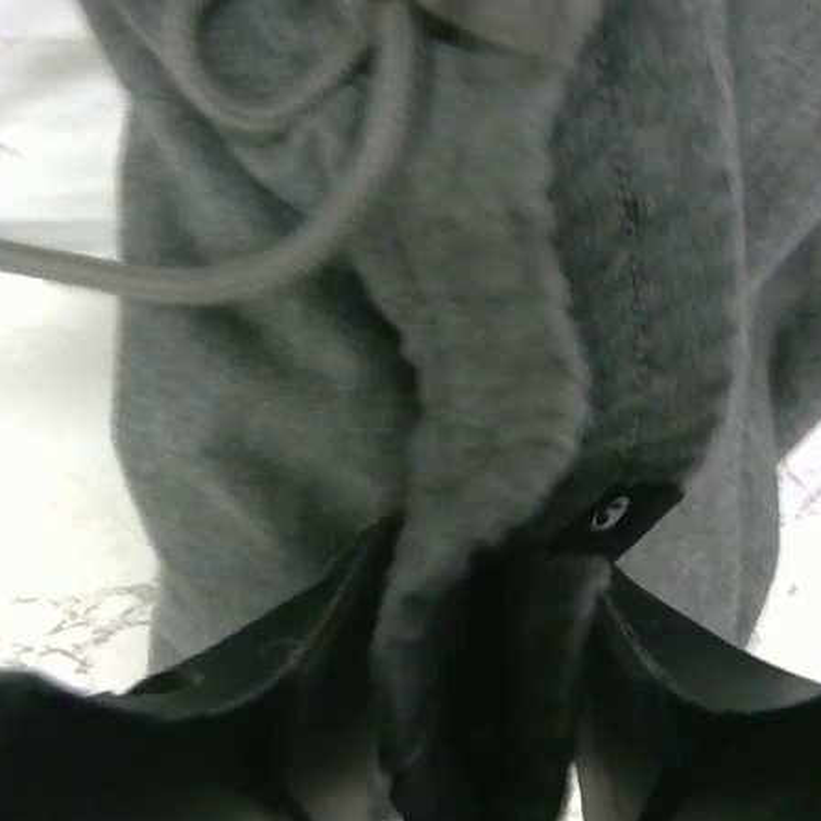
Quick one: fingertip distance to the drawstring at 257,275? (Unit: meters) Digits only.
0.067
